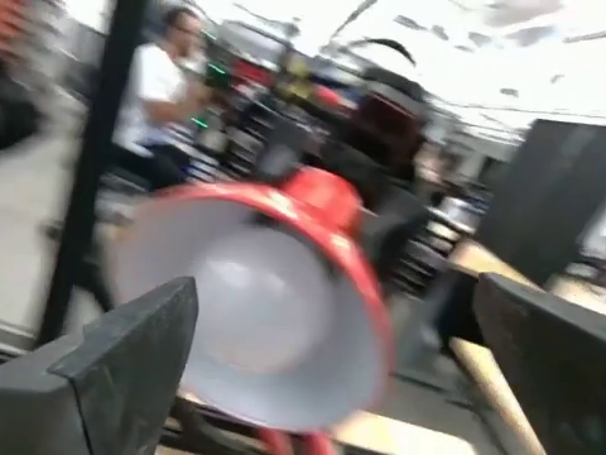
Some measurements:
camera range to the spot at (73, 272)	468 mm
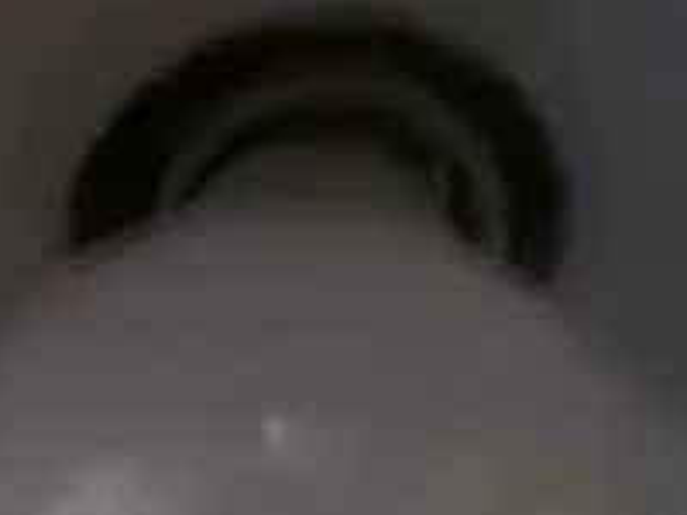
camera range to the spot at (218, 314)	72 mm
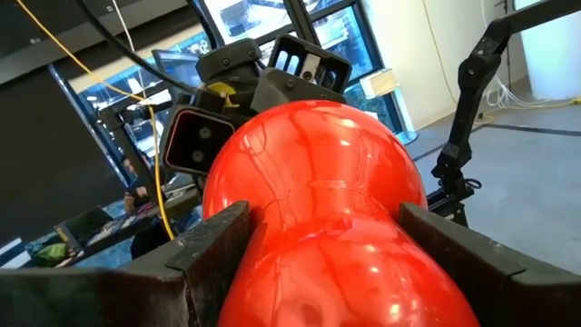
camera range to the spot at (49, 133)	2326 mm
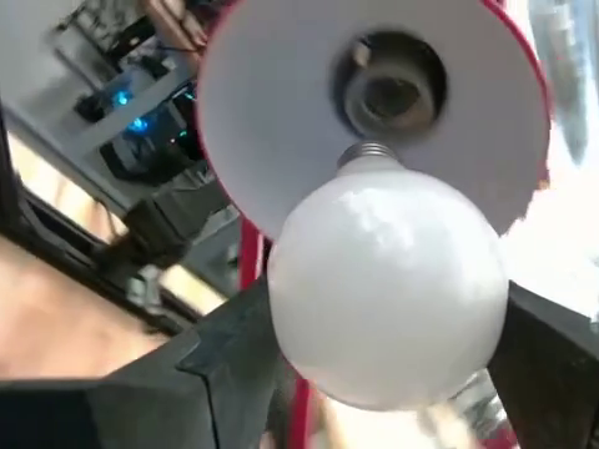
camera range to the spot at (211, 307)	771 mm
